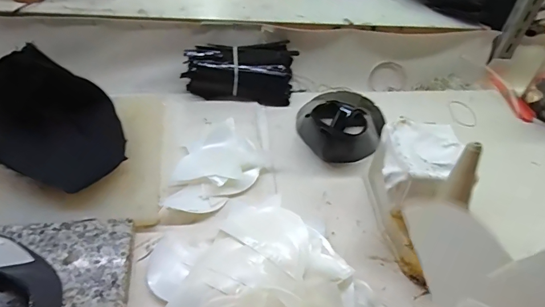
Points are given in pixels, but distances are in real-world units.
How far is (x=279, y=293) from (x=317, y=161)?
0.282 metres

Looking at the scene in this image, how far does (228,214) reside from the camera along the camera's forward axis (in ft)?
1.869

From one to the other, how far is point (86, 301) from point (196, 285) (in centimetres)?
12.3

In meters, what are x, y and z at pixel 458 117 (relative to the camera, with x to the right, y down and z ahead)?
(0.386, -0.075, 0.817)

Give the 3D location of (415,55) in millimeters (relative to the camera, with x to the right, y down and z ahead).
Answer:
(326, -222, 896)

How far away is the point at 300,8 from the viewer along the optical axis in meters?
0.906

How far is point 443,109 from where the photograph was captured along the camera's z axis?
0.831 m

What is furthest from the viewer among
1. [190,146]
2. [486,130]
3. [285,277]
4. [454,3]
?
[454,3]

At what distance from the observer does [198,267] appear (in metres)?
0.499

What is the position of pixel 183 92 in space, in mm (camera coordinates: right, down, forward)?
(-182, -126, 811)

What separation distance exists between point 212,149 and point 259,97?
0.180 m

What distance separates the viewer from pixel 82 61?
0.805 m

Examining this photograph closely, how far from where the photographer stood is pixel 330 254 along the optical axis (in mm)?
513

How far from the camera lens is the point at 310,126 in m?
0.676

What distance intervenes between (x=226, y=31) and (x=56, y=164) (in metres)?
0.418

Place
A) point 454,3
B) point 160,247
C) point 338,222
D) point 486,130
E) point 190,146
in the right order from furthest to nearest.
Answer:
point 454,3
point 486,130
point 190,146
point 338,222
point 160,247

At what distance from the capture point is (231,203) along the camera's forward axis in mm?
588

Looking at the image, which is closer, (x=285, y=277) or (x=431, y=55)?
(x=285, y=277)

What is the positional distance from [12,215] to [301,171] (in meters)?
0.419

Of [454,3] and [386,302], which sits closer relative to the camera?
[386,302]

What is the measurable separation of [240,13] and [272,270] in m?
0.603

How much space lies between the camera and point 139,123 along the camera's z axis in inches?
26.23
